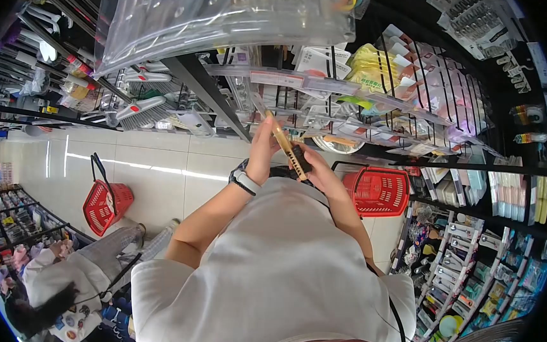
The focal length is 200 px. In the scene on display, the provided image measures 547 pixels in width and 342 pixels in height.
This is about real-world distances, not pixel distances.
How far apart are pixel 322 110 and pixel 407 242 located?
5.581 feet

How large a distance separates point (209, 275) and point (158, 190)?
5.332ft

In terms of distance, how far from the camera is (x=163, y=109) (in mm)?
697

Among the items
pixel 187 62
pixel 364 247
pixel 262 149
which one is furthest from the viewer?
pixel 187 62

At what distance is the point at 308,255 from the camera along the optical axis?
0.775 feet

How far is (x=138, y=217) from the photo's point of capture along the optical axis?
60.65 inches

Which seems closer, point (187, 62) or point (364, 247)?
point (364, 247)

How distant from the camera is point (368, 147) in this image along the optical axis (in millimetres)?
1285

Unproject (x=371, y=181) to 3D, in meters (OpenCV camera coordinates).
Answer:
(0.862, 0.089, 1.566)

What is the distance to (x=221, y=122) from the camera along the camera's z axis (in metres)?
1.280

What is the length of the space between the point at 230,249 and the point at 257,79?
287 mm

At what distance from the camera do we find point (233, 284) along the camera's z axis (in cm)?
18.7

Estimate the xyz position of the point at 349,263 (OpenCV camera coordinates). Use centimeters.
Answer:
(10.6, 12.7, 23.4)

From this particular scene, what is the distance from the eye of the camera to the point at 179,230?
34.0 cm

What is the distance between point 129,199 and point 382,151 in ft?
6.992

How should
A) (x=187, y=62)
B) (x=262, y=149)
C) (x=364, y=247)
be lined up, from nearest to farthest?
(x=262, y=149), (x=364, y=247), (x=187, y=62)

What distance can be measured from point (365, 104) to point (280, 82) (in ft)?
1.006

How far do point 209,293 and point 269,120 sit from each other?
0.305m

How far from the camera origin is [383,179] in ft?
4.917

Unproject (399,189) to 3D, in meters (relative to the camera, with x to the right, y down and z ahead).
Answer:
(0.977, 0.141, 1.287)

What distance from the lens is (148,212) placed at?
152.2 cm

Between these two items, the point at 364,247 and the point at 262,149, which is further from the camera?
the point at 364,247
